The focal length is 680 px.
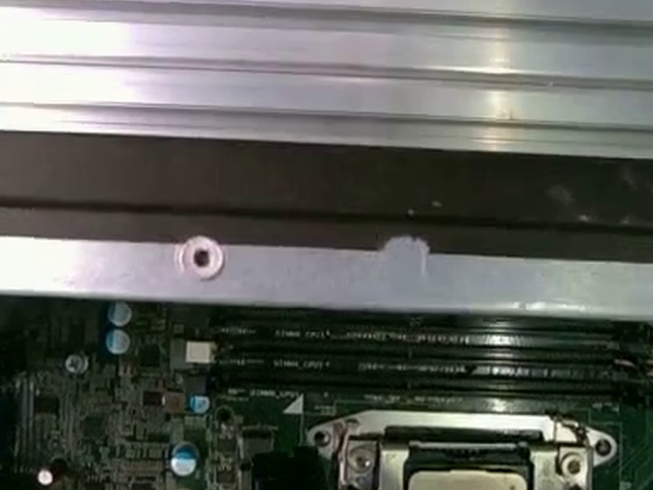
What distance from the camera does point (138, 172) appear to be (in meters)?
0.07

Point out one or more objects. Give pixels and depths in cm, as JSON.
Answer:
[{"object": "case wall", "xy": [473, 273], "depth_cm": 7.9}]

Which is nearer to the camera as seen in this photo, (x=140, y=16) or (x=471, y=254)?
(x=471, y=254)

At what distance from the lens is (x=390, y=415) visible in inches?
8.95

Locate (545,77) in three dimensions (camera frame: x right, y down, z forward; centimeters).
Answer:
(8.3, -6.5, 26.7)

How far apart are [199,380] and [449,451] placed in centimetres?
8.5

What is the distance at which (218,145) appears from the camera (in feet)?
0.24

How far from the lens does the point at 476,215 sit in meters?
0.08

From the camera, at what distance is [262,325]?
220mm

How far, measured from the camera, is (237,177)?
0.07 m

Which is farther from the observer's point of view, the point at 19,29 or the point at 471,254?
the point at 19,29

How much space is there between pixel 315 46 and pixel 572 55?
9.9 centimetres

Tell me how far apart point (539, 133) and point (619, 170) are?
0.20 m

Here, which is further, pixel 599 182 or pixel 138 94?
pixel 138 94

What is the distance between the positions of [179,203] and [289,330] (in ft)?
0.50

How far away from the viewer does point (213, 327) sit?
213 mm

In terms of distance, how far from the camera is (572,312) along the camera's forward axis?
3.18 inches

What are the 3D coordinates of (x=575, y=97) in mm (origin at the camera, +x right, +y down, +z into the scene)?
(95, -57, 270)
